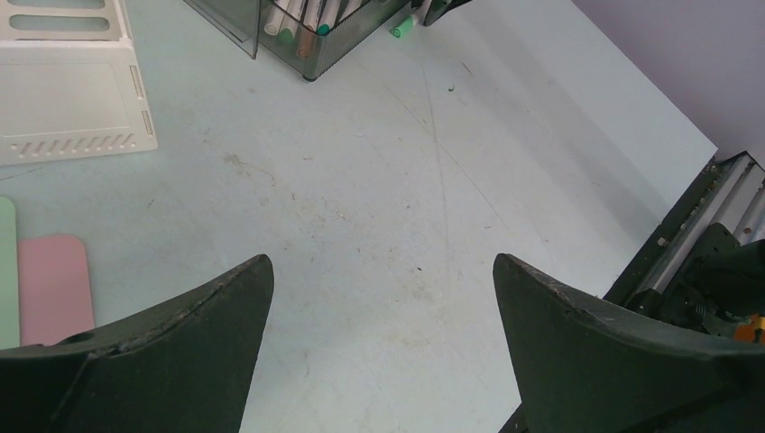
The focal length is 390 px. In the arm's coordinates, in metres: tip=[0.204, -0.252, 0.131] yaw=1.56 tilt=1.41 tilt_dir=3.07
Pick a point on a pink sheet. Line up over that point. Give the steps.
Pink sheet: at (55, 284)
Spot straight below the gripper: (316, 334)
Gap right in the picture ≈ -0.148 m
Gap up in the picture ≈ 0.015 m
Picture right, in the arm's axes = (cos(yaw), sin(yaw)) = (cos(1.56), sin(1.56)) = (0.011, 1.000)
Picture up, in the arm's axes = (-sin(yaw), cos(yaw)) = (-1.000, 0.011)
Move = gap right · picture right + gap up · picture up = -0.148 · (0.011, 1.000) + 0.015 · (-1.000, 0.011) = (-0.017, -0.148) m
Goal = tip + move = (0.204, -0.252) + (-0.017, -0.148) = (0.187, -0.400) m
Length of the move = √((-0.017)² + (-0.148)²) = 0.149 m
Already lined up (within 0.02 m)? 0.149 ≥ 0.02, so no
